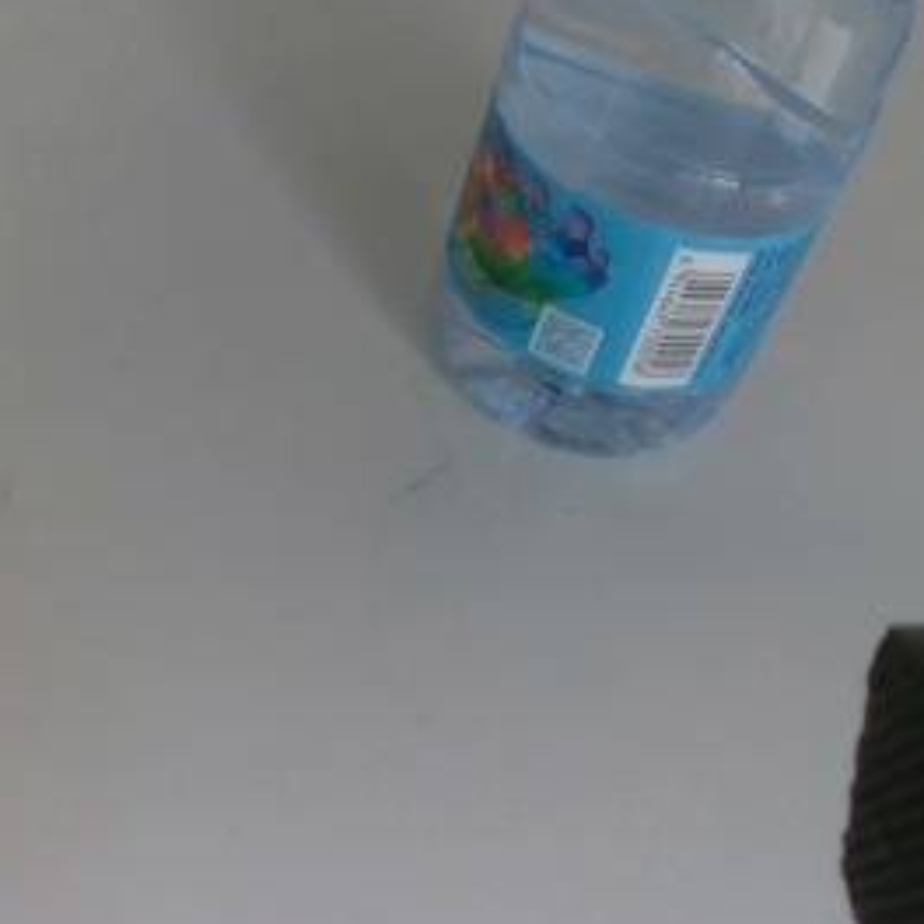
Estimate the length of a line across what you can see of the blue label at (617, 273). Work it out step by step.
Actual span ≈ 5.9 cm
Opposite edges: (457, 215), (763, 326)
Span in pixels = √((763 − 457)² + (326 − 215)²) = 326 px
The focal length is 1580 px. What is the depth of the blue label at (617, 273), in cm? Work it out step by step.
Depth = focal length × actual span / span in pixels = 1580 × 5.9 / 326 = 28.6 cm
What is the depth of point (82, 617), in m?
0.259
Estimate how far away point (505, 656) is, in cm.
27.0
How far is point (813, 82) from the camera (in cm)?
25.5
